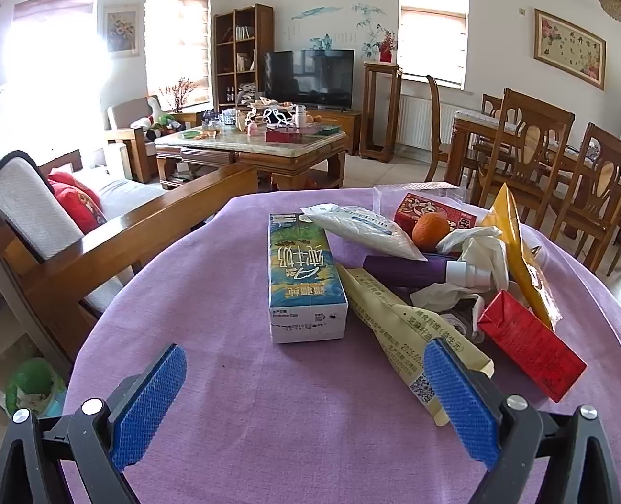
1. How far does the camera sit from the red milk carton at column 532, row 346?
About 149mm.
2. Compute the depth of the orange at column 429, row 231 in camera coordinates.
About 240mm.
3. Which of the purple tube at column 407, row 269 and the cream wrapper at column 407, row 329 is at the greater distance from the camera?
The purple tube.
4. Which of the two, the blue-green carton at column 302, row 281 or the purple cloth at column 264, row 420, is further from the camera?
The blue-green carton.
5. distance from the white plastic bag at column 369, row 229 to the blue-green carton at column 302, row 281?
About 80mm.
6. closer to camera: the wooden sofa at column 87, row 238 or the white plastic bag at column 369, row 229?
The white plastic bag.
